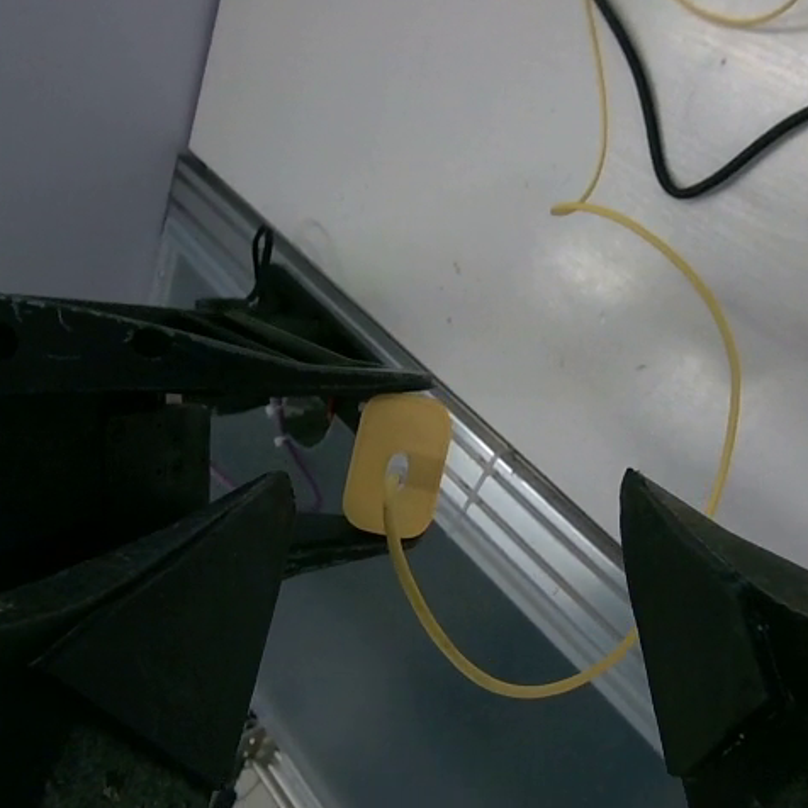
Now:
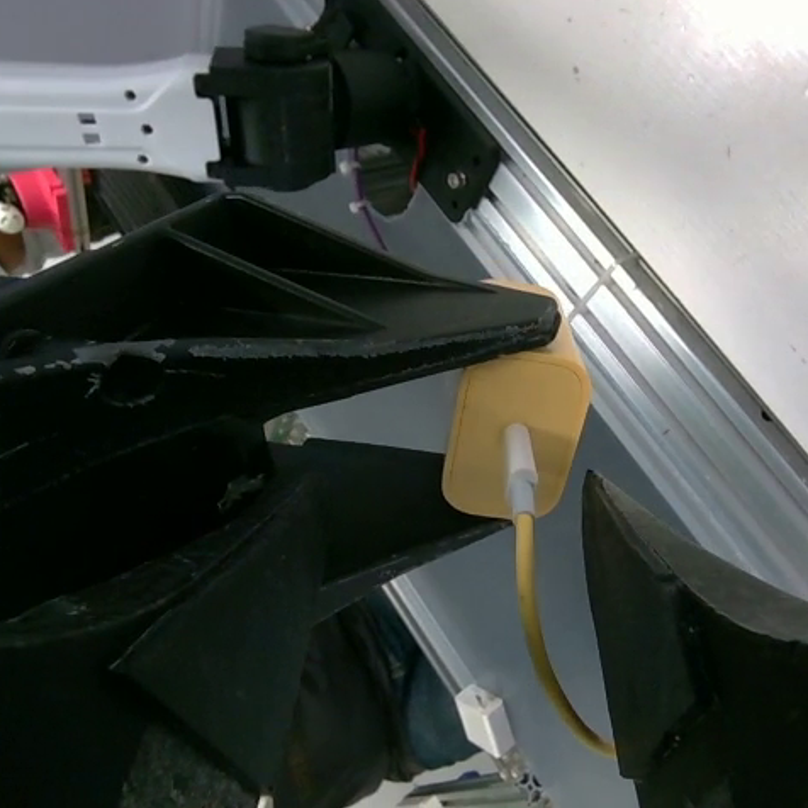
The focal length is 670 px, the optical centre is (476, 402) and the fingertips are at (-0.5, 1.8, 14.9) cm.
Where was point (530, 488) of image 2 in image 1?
[409, 505]
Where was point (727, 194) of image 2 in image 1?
[566, 393]
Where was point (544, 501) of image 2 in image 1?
[420, 519]
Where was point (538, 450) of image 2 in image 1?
[415, 471]
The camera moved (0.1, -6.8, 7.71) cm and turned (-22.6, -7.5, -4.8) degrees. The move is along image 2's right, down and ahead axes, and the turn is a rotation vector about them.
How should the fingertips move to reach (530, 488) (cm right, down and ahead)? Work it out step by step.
Match in image 1: (409, 505)
Lens distortion: small
Without the rotation = (409, 505) rotated by (22.6, 7.5, 4.8) degrees = (500, 234)
Disparity in y = 234 − 488 = -254 px
Pixels from centre = 234 − 402 = -168 px
Depth = (focal length × move down − pixels from centre × move ahead) ÷ disparity = (670 × (-6.8) − (-168) × 7.71) ÷ (-254) = (-4556 − (-1295.28)) ÷ (-254) = -3260.72 ÷ (-254) = 12.8 cm
Right of the camera = (x − centre x) × depth ÷ focal length = (530 − 476) × 12.8 ÷ 670 = 1.0 cm
Down from the camera = (y − centre y) × depth ÷ focal length = (488 − 402) × 12.8 ÷ 670 = 1.6 cm
Offset = (right, down, depth) − fingertips = (1.0, 1.6, 12.8) − (-0.5, 1.8, 14.9) = (1.5, -0.2, -2.1) cm
Between the fingers? maybe
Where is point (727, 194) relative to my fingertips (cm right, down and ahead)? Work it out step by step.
Match in image 1: (566, 393)
Lens distortion: small
Without the rotation = (566, 393) rotated by (22.6, 7.5, 4.8) degrees = (683, 121)
Disparity in y = 121 − 194 = -73 px
Pixels from centre = 121 − 402 = -281 px
Depth = (focal length × move down − pixels from centre × move ahead) ÷ disparity = (670 × (-6.8) − (-281) × 7.71) ÷ (-73) = (-4556 − (-2166.51)) ÷ (-73) = -2389.49 ÷ (-73) = 32.7 cm
Right of the camera = (x − centre x) × depth ÷ focal length = (727 − 476) × 32.7 ÷ 670 = 12.3 cm
Down from the camera = (y − centre y) × depth ÷ focal length = (194 − 402) × 32.7 ÷ 670 = -10.2 cm
Offset = (right, down, depth) − fingertips = (12.3, -10.2, 32.7) − (-0.5, 1.8, 14.9) = (12.8, -12.0, 17.8) cm
Between the fingers? no
